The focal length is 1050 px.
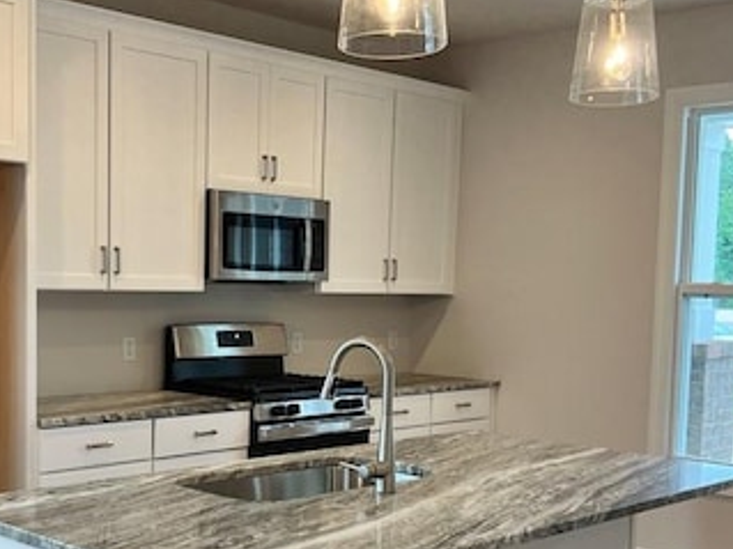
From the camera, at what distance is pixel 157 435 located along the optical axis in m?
4.01

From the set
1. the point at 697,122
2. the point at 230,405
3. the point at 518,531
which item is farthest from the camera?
the point at 697,122

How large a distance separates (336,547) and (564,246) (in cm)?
368

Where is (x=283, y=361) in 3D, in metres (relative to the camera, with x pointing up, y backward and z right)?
(-0.44, -5.23, -0.42)

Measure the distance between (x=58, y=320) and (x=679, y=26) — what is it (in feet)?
10.3

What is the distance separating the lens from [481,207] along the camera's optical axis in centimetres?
582

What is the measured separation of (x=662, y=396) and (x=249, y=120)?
233 centimetres

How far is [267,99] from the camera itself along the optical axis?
474 centimetres

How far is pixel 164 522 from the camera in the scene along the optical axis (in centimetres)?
216

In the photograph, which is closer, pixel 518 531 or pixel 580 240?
pixel 518 531

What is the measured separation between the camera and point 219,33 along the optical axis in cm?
506

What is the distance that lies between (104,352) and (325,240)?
1.20 meters

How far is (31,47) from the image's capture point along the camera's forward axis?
11.8 feet

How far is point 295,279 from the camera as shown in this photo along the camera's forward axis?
4.85 m

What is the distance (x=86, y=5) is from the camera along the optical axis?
4.08m

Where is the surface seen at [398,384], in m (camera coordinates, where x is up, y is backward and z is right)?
(-0.56, -5.36, 0.16)

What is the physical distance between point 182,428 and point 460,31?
2.64 meters

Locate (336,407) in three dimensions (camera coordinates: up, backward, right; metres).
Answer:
(-0.60, -4.75, -0.14)

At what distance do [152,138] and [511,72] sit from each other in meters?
2.22

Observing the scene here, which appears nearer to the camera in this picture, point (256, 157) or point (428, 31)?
point (428, 31)

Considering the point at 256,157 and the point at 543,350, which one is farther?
the point at 543,350

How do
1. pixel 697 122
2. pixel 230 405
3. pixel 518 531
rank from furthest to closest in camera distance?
1. pixel 697 122
2. pixel 230 405
3. pixel 518 531

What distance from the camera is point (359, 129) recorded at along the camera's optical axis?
17.1 ft
